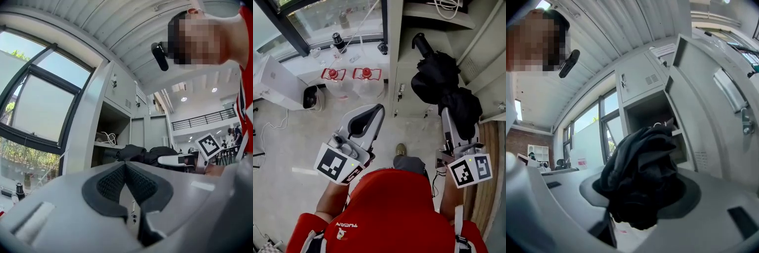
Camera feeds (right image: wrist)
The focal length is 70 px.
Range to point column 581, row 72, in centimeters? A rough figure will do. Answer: 134
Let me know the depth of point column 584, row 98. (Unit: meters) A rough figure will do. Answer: 1.72
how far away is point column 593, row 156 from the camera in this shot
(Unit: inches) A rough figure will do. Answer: 61
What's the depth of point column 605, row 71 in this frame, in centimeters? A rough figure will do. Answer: 133
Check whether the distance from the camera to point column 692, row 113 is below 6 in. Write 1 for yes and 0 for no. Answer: 0
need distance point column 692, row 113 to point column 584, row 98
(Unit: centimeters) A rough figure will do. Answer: 220
